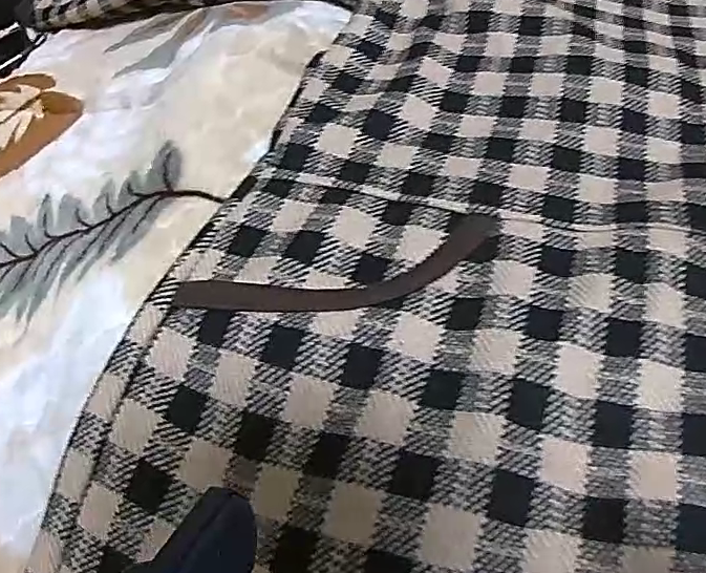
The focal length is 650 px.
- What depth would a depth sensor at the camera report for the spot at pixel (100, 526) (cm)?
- Estimated at 17.9 centimeters.
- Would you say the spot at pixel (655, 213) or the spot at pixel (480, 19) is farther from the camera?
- That's the spot at pixel (480, 19).
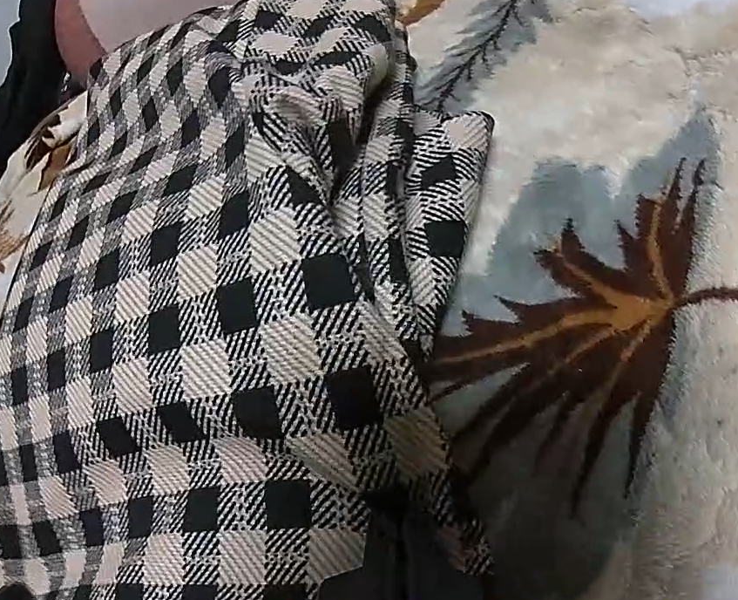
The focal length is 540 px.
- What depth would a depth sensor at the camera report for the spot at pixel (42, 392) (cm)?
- Estimated at 16.2 centimeters.
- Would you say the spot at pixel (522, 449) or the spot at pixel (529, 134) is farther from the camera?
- That's the spot at pixel (529, 134).
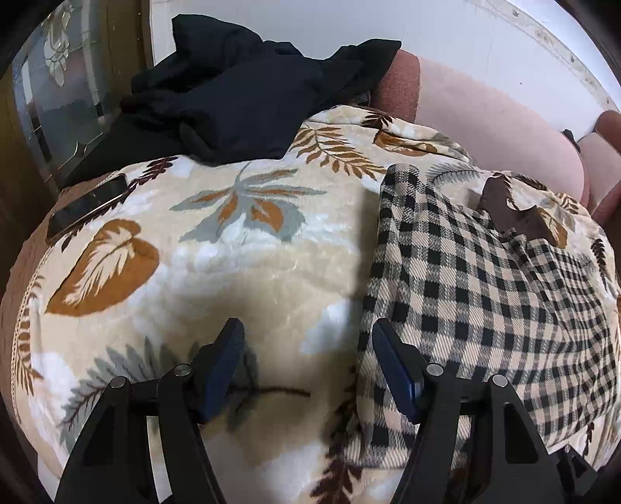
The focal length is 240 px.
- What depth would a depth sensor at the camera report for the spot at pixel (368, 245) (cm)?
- Estimated at 22.0 centimeters.
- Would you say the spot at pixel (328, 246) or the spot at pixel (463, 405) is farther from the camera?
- That's the spot at pixel (328, 246).
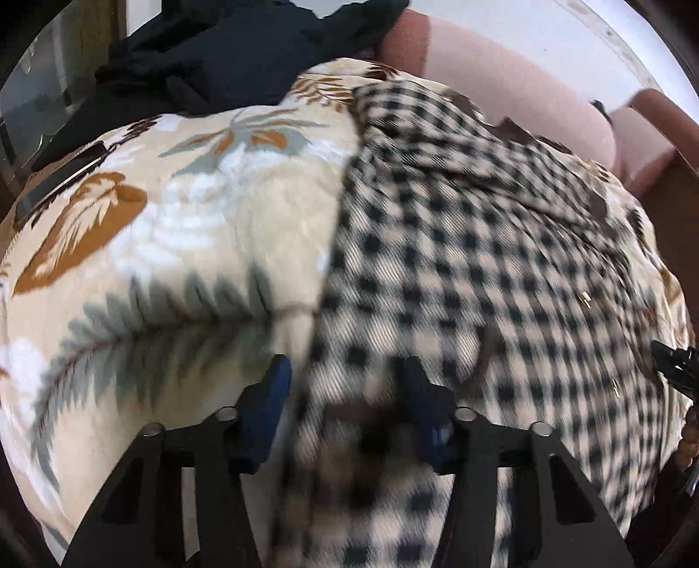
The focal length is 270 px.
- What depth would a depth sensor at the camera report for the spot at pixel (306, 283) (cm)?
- Estimated at 13.5 centimeters.
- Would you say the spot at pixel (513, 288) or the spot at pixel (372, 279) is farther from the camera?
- That's the spot at pixel (513, 288).
